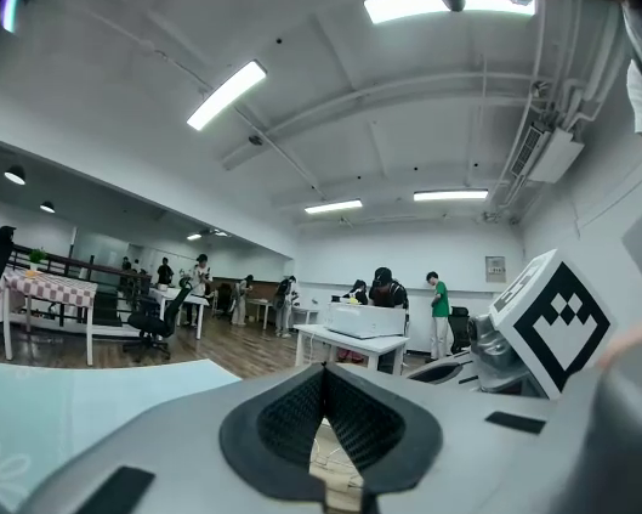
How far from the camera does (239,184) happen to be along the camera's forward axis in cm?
359.9

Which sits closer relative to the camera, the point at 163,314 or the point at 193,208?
the point at 163,314

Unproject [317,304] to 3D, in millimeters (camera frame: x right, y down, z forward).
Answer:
(-93, 1217, 4591)

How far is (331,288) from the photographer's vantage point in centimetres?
449.7

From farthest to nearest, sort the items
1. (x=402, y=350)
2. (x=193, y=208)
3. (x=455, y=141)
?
(x=193, y=208) → (x=455, y=141) → (x=402, y=350)

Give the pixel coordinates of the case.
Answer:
[336, 466]

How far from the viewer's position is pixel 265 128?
2533 mm

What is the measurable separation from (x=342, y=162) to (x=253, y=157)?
155.5cm

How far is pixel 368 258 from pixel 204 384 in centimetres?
409.4

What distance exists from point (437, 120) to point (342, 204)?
6.496 feet

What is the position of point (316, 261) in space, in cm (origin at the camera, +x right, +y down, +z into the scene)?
(-12.8, 12.5, 483.7)

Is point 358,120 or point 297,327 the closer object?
point 297,327

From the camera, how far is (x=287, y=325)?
3.822m

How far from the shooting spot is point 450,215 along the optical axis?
334.3 cm

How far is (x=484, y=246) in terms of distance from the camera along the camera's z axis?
10.094 feet

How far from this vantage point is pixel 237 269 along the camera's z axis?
5.410m

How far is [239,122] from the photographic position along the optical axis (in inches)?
93.88

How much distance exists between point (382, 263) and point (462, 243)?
1.784 m
